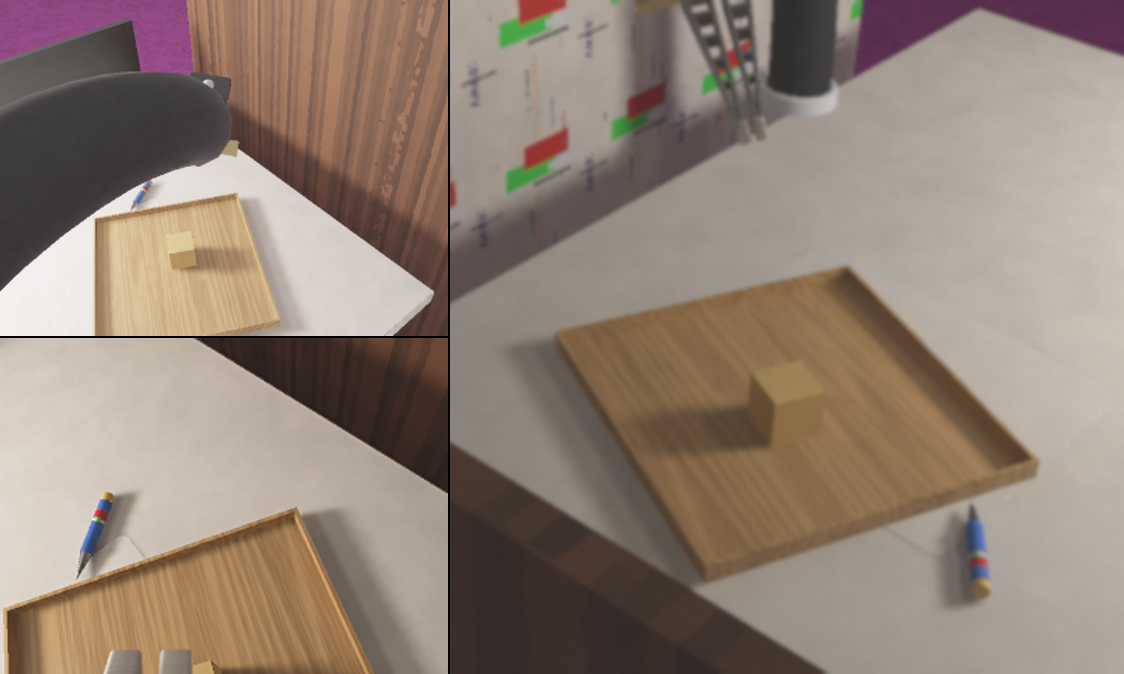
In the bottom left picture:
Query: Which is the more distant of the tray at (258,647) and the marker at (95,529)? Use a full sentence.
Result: Of the tray at (258,647) and the marker at (95,529), the camera is farther from the marker.
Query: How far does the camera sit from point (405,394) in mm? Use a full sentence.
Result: Measured from the camera, point (405,394) is 633 millimeters away.
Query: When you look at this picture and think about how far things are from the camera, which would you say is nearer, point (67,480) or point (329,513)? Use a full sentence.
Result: Of point (67,480) and point (329,513), the one in front from the camera's view is point (329,513).
